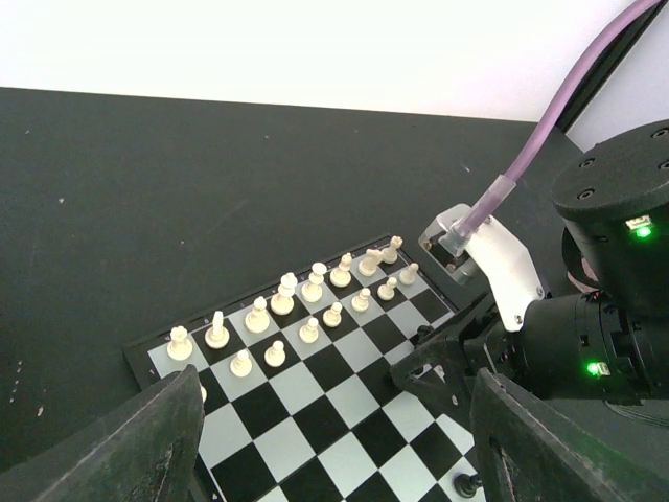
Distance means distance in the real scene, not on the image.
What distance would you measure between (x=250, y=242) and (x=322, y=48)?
0.337 m

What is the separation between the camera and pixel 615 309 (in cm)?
19.6

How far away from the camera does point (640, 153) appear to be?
0.523ft

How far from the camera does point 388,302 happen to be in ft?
1.265

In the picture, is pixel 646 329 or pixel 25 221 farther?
pixel 25 221

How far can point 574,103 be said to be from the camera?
807 millimetres

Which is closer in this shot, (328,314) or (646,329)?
(646,329)

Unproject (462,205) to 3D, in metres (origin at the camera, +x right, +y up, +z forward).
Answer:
(0.078, 0.029, 0.251)

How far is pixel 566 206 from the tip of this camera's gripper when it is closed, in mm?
127

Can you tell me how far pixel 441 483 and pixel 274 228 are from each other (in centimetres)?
27.6

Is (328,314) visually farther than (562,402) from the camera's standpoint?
No

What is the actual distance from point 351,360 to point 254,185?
23.7cm

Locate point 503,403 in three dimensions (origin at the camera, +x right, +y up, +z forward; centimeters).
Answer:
(3.2, -2.9, 7.8)

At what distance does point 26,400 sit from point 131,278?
0.377ft

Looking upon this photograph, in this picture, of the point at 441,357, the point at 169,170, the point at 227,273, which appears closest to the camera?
the point at 441,357

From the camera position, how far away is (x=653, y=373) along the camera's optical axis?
0.593 feet

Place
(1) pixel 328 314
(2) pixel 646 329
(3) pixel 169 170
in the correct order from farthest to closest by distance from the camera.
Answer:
(3) pixel 169 170 → (1) pixel 328 314 → (2) pixel 646 329

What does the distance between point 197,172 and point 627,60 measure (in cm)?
77.7

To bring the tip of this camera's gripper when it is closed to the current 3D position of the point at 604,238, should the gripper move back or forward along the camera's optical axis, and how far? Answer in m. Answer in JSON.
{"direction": "forward", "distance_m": 0.062}

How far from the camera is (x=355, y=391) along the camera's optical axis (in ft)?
1.046

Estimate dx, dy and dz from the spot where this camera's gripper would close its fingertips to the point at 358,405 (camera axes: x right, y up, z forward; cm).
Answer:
(1.6, -8.3, 21.7)

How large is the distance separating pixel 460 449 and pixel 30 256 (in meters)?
0.383

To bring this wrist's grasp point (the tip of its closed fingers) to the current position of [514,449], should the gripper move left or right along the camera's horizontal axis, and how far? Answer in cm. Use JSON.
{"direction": "right", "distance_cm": 3.2}

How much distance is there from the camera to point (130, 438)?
0.065m

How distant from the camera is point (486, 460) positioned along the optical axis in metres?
0.087

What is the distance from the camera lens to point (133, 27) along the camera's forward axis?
1.614 feet

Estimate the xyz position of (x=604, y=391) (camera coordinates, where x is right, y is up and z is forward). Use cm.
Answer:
(13.2, -6.8, 19.9)
